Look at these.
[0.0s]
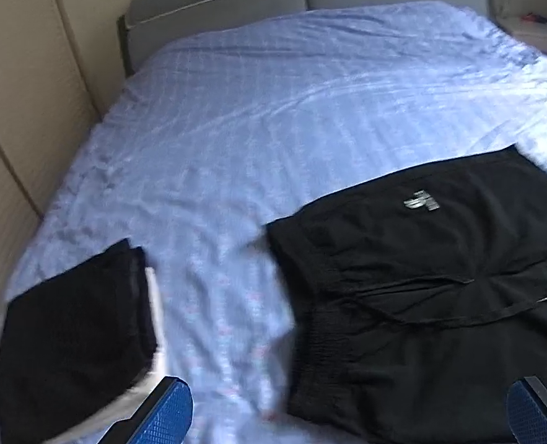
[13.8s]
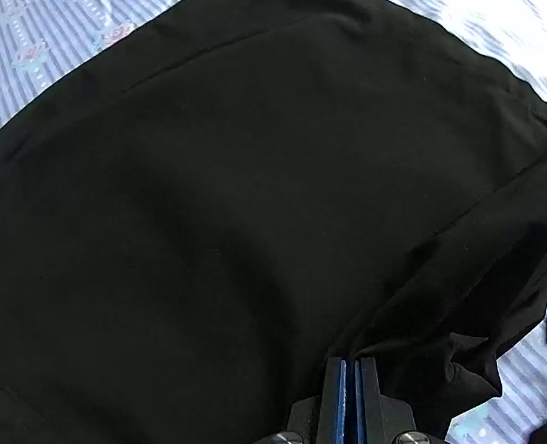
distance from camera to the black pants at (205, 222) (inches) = 6
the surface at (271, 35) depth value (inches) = 8
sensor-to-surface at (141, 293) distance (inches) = 6
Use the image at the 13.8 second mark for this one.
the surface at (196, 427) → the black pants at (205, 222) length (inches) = 3
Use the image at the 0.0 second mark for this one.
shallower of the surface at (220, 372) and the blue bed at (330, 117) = surface at (220, 372)
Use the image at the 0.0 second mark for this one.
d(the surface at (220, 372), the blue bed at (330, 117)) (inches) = 24
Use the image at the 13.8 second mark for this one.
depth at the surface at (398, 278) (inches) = 6
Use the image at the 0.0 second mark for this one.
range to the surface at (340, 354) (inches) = 17
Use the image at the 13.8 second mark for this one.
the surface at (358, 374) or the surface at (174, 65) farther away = surface at (174, 65)
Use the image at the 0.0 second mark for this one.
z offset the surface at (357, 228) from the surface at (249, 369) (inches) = 4
